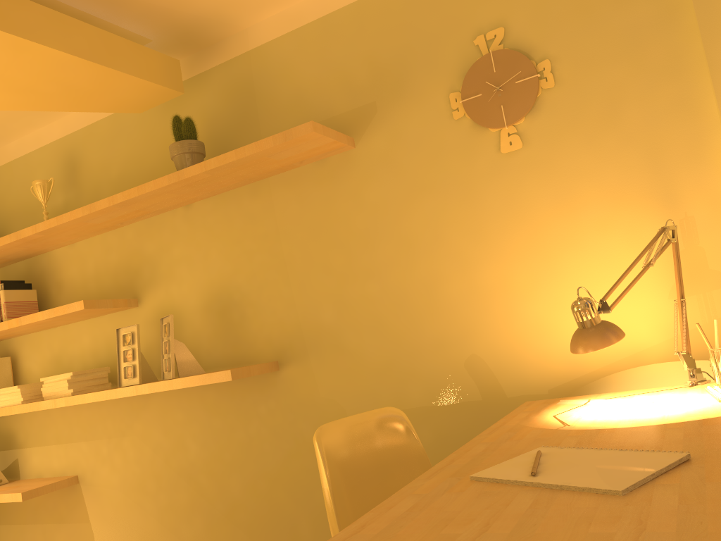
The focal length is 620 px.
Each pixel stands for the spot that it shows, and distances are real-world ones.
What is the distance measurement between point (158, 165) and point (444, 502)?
2360 mm

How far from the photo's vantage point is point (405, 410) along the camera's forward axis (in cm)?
231

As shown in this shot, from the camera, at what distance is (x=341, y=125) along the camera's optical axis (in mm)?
2458

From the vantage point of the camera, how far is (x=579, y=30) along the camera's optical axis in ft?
6.69

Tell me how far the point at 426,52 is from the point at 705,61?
0.91 meters

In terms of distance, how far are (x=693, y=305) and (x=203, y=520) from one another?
84.7 inches

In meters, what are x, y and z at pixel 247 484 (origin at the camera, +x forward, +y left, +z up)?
(2.65, 0.48, -0.91)

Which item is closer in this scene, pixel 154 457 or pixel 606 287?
pixel 606 287

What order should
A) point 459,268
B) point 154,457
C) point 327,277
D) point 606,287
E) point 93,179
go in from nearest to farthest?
1. point 606,287
2. point 459,268
3. point 327,277
4. point 154,457
5. point 93,179

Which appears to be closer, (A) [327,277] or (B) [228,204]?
(A) [327,277]

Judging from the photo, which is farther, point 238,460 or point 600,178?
point 238,460

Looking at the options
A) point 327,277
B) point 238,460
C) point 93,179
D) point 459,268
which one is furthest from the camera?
point 93,179

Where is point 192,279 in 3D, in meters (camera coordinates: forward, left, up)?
(2.81, 0.76, -0.04)

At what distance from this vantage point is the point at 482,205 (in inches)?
85.9

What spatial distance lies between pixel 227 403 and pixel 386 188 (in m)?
1.17

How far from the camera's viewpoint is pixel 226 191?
272cm

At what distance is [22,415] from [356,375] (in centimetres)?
209

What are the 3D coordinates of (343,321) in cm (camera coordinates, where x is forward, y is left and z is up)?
(244, 6, -20)

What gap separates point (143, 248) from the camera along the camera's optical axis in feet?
9.72

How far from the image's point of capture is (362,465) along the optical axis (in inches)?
70.6

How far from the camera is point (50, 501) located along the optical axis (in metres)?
3.25

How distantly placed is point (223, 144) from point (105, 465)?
168 cm

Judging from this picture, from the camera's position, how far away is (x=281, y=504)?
8.40 ft
